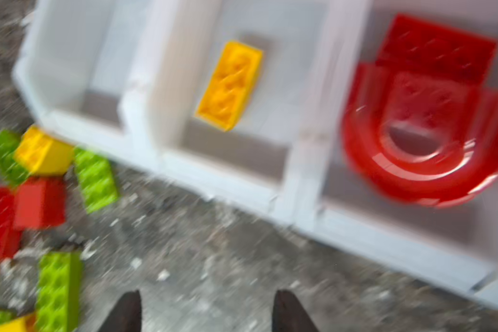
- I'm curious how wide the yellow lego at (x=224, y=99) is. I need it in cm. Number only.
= 3.5
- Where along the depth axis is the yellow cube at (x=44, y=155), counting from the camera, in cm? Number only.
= 29.5
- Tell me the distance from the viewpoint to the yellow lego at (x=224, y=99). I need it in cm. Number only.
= 25.6
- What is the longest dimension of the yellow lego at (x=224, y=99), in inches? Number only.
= 2.6
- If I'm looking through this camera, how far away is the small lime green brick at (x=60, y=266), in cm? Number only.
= 29.7
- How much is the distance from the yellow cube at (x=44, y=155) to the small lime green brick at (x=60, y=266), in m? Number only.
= 0.097
